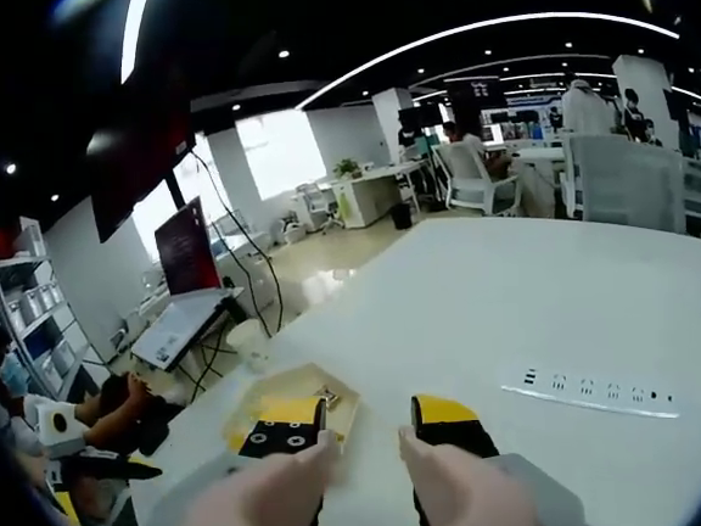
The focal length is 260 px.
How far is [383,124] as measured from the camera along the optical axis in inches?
218.95

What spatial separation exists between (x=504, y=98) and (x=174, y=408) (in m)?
3.23

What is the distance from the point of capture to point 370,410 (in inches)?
11.71

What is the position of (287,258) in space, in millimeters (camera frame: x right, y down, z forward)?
(-947, -69, 3807)

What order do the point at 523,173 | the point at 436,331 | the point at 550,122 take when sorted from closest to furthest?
the point at 436,331, the point at 523,173, the point at 550,122

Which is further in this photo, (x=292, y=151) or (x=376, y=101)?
(x=376, y=101)

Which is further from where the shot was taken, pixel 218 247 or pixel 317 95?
pixel 317 95

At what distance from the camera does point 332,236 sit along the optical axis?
13.255 feet

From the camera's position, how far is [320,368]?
356mm

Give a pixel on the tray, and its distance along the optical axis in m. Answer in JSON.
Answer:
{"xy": [341, 403], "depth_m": 0.315}

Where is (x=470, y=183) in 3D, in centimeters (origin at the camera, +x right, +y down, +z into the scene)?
(87.1, -60.2, 168.7)

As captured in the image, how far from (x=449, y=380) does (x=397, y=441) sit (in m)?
0.11

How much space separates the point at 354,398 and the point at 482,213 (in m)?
1.77

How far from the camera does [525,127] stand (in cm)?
435.2

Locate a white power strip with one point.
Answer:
(596, 391)

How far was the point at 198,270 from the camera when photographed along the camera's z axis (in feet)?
1.90

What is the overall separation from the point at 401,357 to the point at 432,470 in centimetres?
33.1

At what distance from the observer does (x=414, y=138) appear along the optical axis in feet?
11.71

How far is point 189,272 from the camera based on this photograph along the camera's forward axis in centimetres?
60.4
